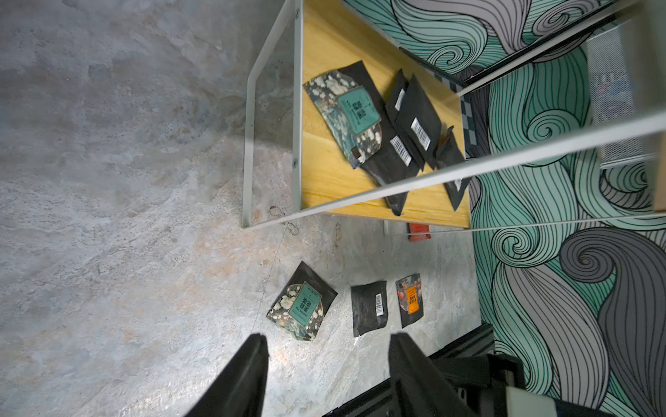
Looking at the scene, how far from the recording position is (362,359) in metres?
0.400

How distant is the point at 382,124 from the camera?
0.237 metres

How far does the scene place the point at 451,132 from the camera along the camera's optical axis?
32.9cm

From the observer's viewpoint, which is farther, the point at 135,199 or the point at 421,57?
the point at 421,57

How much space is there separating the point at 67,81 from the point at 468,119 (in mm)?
820

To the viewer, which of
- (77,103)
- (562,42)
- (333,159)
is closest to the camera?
(333,159)

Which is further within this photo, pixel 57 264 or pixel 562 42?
pixel 562 42

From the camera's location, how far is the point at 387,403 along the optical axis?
0.420m

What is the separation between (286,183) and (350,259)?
168 mm

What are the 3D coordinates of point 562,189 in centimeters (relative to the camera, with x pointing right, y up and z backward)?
(61.7, 5.8, -61.4)

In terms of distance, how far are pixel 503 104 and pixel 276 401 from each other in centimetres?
91.6

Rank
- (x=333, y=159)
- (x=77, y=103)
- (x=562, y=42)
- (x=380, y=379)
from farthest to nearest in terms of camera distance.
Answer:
(x=562, y=42), (x=380, y=379), (x=77, y=103), (x=333, y=159)

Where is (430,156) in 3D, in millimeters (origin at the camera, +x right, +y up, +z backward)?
(124, 64, -283)

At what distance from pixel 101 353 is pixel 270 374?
0.179m

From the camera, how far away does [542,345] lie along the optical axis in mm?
632

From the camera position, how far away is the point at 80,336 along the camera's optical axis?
215 mm

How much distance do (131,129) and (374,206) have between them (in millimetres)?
270

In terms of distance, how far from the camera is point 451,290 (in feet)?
1.968

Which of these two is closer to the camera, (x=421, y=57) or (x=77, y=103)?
(x=77, y=103)

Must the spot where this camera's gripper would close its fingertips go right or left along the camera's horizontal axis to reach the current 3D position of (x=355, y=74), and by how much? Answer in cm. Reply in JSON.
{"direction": "right", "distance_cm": 2.6}

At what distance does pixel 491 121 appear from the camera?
0.746 metres

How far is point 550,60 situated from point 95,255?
1027mm

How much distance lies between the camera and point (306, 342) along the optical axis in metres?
0.343

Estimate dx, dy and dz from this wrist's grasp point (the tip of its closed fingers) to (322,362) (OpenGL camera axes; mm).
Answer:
(-9, -163, -259)

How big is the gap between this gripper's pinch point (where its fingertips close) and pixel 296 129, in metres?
0.149

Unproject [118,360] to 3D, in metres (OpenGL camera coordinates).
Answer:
(-0.205, -0.134, -0.227)

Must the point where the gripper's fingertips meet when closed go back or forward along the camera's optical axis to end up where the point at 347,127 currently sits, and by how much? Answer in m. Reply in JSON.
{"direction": "forward", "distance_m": 0.106}
